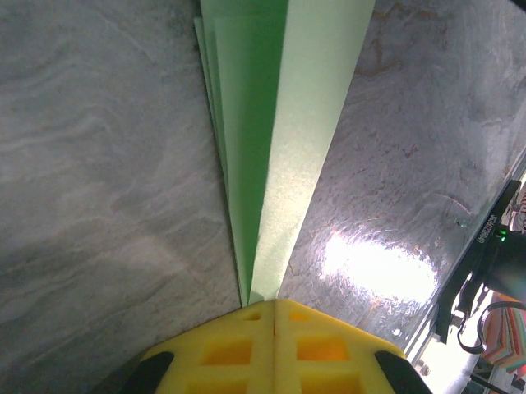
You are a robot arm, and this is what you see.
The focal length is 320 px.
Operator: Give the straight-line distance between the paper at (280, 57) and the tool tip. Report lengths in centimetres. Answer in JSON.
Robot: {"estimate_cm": 7}
